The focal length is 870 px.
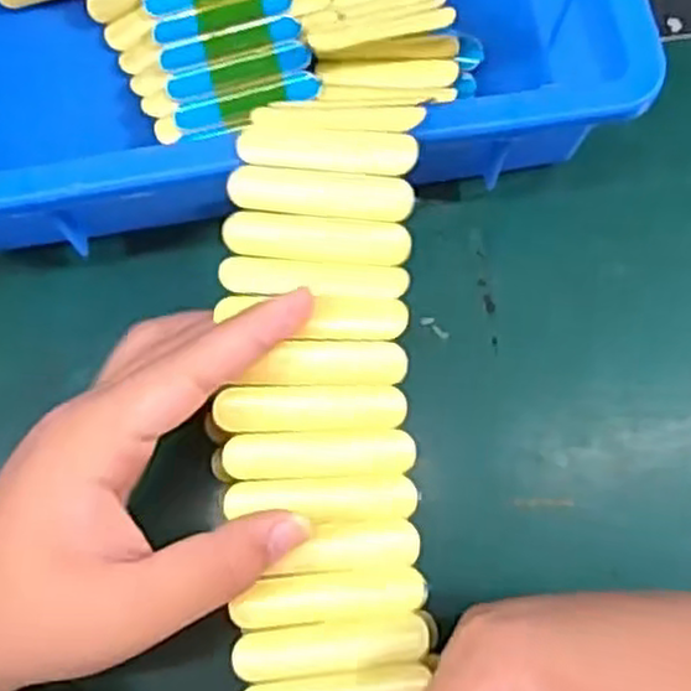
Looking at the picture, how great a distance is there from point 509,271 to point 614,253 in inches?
1.88

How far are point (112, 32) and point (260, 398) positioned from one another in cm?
20.5

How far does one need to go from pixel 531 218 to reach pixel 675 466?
0.12 meters

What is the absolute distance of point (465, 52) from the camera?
1.248ft

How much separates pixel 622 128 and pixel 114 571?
29.0 centimetres

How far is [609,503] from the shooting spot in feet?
1.17

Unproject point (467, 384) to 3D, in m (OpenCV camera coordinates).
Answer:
(0.053, 0.017, 0.372)

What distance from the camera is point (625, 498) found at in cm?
35.7

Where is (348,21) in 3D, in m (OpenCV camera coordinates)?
(0.002, -0.143, 0.382)

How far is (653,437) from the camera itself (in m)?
0.36

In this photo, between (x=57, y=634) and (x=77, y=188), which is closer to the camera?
(x=57, y=634)

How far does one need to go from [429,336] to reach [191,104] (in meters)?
0.14

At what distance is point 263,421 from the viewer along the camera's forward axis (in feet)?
0.96

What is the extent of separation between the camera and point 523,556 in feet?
1.18

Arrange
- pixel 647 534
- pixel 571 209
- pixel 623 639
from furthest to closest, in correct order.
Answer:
pixel 571 209 → pixel 647 534 → pixel 623 639

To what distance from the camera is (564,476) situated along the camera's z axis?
0.36 metres

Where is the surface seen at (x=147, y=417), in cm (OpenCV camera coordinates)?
(-6.0, 2.2, 26.8)

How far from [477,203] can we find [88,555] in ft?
0.73

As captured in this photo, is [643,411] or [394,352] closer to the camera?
[394,352]

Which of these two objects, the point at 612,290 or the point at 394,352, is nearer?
the point at 394,352

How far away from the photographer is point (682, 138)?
391mm

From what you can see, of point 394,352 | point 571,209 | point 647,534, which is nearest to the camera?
point 394,352

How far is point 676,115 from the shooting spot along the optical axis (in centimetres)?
39.4
